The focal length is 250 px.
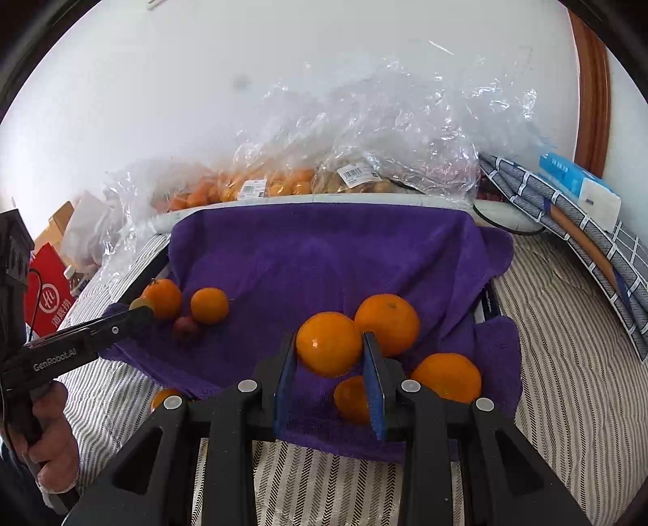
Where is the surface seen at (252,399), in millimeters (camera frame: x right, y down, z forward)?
(-24, 40, 71)

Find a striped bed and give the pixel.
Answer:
(567,344)

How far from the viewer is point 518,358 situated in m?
0.10

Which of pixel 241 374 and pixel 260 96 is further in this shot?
pixel 260 96

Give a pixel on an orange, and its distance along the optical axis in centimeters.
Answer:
(329, 343), 10.3 centimeters

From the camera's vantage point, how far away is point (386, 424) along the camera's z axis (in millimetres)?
65

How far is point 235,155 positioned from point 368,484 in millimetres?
469

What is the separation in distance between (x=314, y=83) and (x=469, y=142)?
254 millimetres

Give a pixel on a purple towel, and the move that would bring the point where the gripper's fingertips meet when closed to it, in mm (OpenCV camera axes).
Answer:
[324,251], offset (-4, -59, 110)

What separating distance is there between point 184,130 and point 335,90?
30.7 centimetres

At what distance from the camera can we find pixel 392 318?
0.14 meters

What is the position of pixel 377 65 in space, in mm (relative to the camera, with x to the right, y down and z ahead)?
(75, -318, 274)

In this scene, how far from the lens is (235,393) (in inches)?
2.82

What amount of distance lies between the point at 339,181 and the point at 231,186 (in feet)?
0.63

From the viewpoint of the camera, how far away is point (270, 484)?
0.10 m

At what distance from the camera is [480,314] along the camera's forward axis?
15.0 centimetres

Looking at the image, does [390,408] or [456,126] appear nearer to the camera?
[390,408]

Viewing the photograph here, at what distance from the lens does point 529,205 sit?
206 millimetres

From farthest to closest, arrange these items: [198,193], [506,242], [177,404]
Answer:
[198,193] > [506,242] > [177,404]

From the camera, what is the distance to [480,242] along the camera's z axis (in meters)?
0.18
